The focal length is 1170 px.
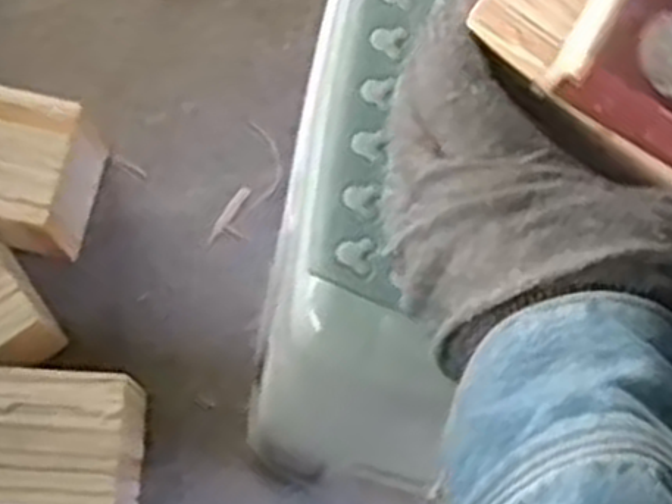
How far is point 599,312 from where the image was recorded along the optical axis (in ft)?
1.217

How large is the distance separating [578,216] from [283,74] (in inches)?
17.91

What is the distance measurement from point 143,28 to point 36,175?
17.2 centimetres

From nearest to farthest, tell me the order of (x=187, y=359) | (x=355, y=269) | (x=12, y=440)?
(x=355, y=269)
(x=12, y=440)
(x=187, y=359)

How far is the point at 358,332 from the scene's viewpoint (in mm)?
480

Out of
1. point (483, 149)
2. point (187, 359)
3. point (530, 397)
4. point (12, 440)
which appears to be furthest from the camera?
point (187, 359)

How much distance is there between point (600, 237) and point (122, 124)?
499mm

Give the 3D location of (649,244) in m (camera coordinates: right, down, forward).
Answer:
(0.103, -0.002, 0.383)

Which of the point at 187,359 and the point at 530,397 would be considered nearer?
the point at 530,397

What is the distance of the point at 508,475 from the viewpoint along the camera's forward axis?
341 millimetres

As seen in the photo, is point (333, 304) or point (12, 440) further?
point (12, 440)

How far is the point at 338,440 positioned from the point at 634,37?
1.100ft

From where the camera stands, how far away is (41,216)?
2.298 feet

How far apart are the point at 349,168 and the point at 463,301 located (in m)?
0.110

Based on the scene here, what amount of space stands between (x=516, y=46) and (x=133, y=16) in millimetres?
480

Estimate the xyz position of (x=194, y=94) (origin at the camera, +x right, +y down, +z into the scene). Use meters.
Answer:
(-0.099, -0.110, 0.817)

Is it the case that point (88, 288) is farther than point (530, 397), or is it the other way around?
point (88, 288)

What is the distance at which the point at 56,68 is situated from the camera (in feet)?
2.693

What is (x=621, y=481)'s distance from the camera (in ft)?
1.042

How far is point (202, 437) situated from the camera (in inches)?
29.84

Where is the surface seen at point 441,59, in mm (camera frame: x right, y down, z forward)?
(37, -67, 408)

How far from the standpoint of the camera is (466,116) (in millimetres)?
400

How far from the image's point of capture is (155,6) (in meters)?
0.826
